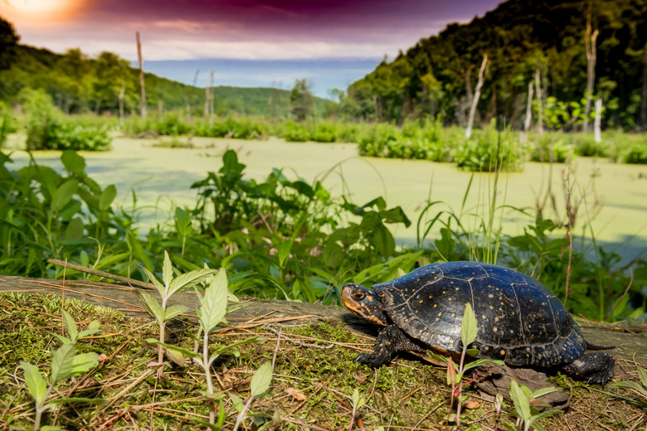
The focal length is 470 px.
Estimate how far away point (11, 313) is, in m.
0.247
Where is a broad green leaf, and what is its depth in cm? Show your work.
Location: (214, 302)
Opposite edges: (206, 332), (222, 268)
Apparent span = √((222 − 206)² + (332 − 268)²) = 66 px
True span ≈ 2.8 cm
Depth = focal length × true span ÷ apparent span = 470 × 2.8 ÷ 66 = 19.9 cm
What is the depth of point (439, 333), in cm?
25.1
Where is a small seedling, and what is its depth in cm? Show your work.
Location: (207, 326)
Opposite edges: (209, 280), (217, 428)
Apparent span = √((217 − 209)² + (428 − 280)²) = 148 px
True span ≈ 6.3 cm
Depth = focal length × true span ÷ apparent span = 470 × 6.3 ÷ 148 = 20.0 cm
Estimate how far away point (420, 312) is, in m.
0.259
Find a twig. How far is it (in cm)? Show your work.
Location: (100, 273)
Opposite edges: (47, 259), (155, 288)
Apparent span = √((155 − 47)² + (288 − 259)²) = 112 px
True span ≈ 6.5 cm
Depth = focal length × true span ÷ apparent span = 470 × 6.5 ÷ 112 = 27.3 cm
